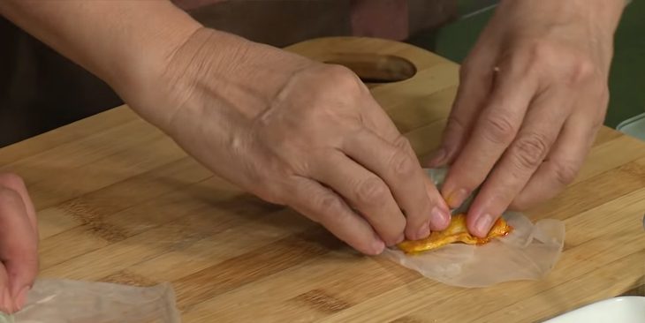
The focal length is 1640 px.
How long is the orange filling located at (x=454, y=236), as best you can tell? Answer in a sentence.
Answer:
The overall length of the orange filling located at (x=454, y=236) works out to 6.1 centimeters.
Along the viewing direction, how far away is the rice paper wrapper located at (x=491, y=255)? Answer in a sentence.
Answer:
The camera is separated from the rice paper wrapper located at (x=491, y=255) by 84.9 centimeters.
If you stretched a string from the orange filling located at (x=454, y=236) straight to the rice paper wrapper located at (x=491, y=255), how long would it be? Answer in a sentence.
Answer:
The vector from the orange filling located at (x=454, y=236) to the rice paper wrapper located at (x=491, y=255) has a length of 2.3 centimeters.
Give me the range from the camera to the orange filling located at (x=454, y=236). Answer in a sentence.
Answer:
Measured from the camera, the orange filling located at (x=454, y=236) is 85.9 centimeters away.
